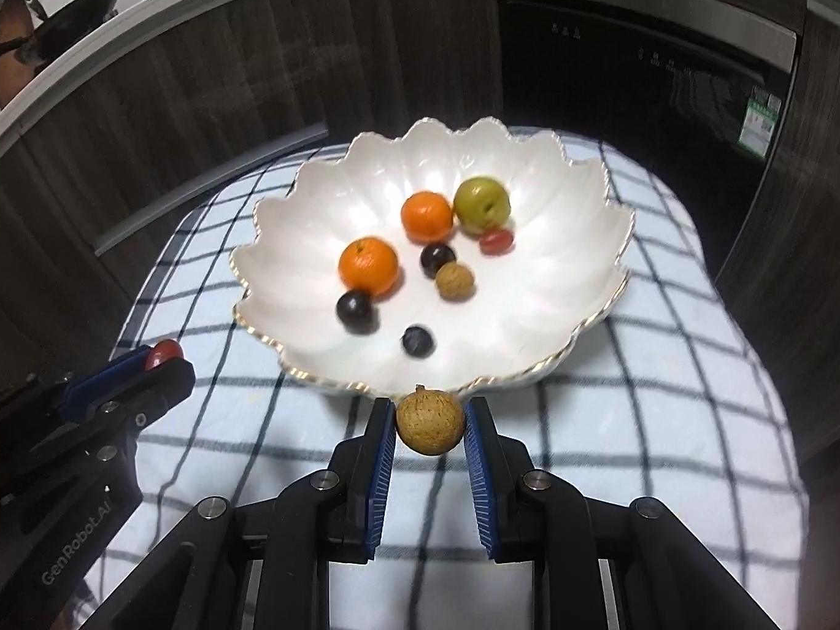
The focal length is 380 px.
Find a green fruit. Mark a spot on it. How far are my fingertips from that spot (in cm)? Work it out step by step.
Where the fingertips would meet: at (431, 411), depth ≈ 12.9 cm
Green fruit: at (483, 206), depth ≈ 28.5 cm
Ahead = object depth - fingertip depth = 28.5 - 12.9 = 15.6 cm
Right of the fingertips ≈ 4.1 cm
Down from the fingertips ≈ -11.5 cm
Straight-line distance = √(ahead² + right² + down²) = √(15.6² + 4.1² + (-11.5)²) = 19.8 cm
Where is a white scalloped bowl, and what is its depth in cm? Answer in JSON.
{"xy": [561, 278], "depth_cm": 26.1}
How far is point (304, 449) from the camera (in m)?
0.219
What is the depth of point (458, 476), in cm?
19.8
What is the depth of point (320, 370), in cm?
20.6
